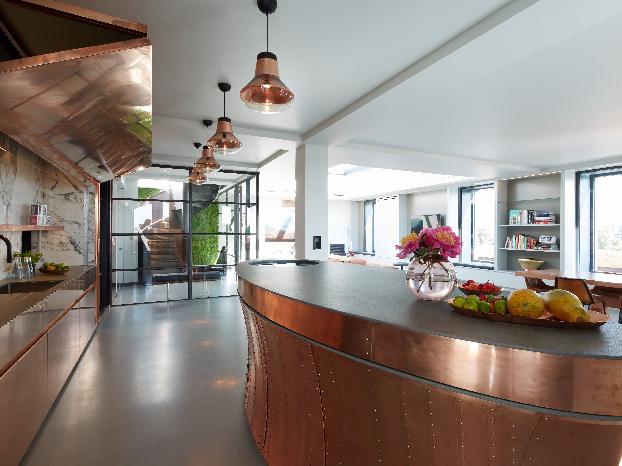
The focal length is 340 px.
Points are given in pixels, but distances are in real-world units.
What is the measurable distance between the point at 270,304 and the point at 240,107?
2.89m

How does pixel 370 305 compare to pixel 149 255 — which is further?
pixel 149 255

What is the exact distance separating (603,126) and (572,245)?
129 inches

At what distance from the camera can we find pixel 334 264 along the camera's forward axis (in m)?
3.14

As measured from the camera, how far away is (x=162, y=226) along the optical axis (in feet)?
21.2

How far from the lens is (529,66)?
282 centimetres

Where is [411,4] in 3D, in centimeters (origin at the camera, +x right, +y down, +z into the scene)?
(62, -141, 205)

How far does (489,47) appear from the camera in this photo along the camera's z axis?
2.28 meters

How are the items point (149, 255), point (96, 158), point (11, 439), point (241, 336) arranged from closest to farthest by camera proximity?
point (11, 439) → point (96, 158) → point (241, 336) → point (149, 255)

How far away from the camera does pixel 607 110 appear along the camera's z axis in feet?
12.4

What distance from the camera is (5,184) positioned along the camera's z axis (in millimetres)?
3082

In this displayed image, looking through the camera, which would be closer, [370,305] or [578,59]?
[370,305]

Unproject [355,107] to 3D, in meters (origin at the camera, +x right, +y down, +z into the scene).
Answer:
(0.47, -1.33, 3.53)

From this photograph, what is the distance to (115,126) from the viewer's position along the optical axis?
2435 mm

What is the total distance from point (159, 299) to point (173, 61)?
16.0ft

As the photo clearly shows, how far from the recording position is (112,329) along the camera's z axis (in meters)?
4.68

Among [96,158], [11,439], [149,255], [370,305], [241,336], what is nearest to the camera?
[370,305]

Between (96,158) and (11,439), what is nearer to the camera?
(11,439)

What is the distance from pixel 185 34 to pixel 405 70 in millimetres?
1739

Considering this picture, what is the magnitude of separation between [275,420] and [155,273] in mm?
5381

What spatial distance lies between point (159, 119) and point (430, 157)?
444cm

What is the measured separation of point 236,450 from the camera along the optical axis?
6.84 ft

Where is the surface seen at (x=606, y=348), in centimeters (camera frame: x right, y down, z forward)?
(77, 30, 85)
